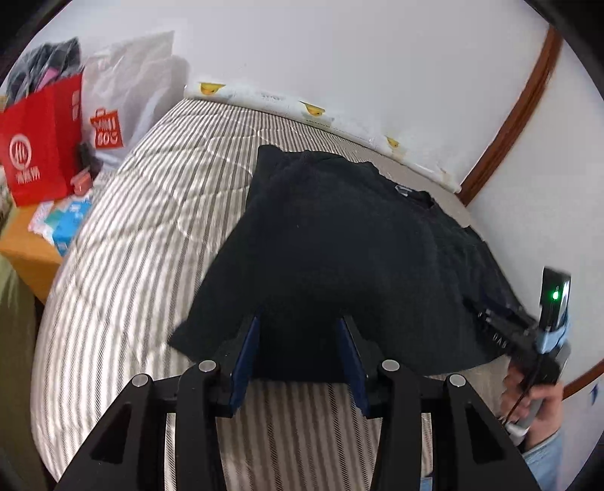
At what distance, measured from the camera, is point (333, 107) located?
49.3cm

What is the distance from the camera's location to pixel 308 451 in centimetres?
11.3

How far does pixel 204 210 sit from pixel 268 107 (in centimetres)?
36.3

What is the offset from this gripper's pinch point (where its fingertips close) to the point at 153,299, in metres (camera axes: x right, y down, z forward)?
(-0.101, -0.008, 0.007)

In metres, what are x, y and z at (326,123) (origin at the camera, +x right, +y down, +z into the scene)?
(0.066, -0.322, 0.471)

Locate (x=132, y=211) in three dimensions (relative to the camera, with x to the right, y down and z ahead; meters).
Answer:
(-0.154, -0.046, 0.171)

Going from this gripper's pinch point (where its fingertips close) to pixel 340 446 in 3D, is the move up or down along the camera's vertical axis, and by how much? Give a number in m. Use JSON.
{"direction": "down", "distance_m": 0.092}

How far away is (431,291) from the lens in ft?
0.756

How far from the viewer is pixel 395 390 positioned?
62 millimetres

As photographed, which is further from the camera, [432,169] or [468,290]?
[432,169]

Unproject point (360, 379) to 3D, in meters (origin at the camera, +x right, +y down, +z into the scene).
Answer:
(0.022, 0.043, 0.074)

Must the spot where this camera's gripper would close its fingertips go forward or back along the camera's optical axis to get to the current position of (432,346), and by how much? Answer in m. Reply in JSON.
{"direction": "forward", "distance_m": 0.058}

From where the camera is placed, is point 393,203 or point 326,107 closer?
point 393,203

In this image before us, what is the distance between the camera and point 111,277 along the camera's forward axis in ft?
0.430

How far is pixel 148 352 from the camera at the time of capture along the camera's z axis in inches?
4.55

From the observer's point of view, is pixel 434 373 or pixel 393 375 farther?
pixel 434 373

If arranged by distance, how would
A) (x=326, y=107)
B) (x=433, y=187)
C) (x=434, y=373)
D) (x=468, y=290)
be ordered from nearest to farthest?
(x=434, y=373) → (x=468, y=290) → (x=326, y=107) → (x=433, y=187)

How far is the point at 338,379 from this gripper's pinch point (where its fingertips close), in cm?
5.3

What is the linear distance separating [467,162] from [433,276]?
733 millimetres

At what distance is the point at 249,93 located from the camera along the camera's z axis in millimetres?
402

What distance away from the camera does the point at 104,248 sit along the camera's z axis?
0.140 metres

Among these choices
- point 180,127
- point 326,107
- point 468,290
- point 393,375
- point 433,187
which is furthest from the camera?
point 433,187

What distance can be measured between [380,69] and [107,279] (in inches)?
26.34

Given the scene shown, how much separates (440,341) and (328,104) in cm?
56.2

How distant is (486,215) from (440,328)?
2.502 feet

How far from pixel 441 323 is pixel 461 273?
124mm

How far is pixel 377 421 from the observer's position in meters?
0.138
